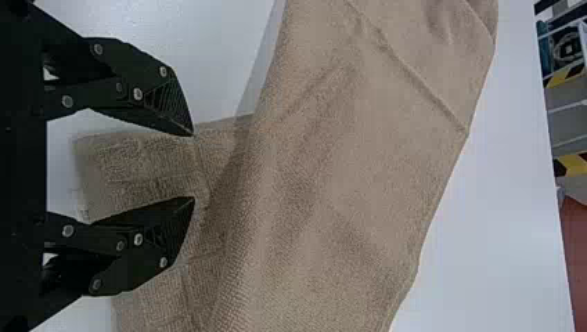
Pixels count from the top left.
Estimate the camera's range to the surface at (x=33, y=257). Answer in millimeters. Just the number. 98
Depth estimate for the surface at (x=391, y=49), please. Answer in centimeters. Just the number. 34.1
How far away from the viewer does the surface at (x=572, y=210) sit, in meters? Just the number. 2.072
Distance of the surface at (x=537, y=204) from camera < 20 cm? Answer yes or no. No
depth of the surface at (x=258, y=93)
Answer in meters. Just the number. 0.251
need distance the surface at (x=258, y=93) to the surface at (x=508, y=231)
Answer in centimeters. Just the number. 33.1
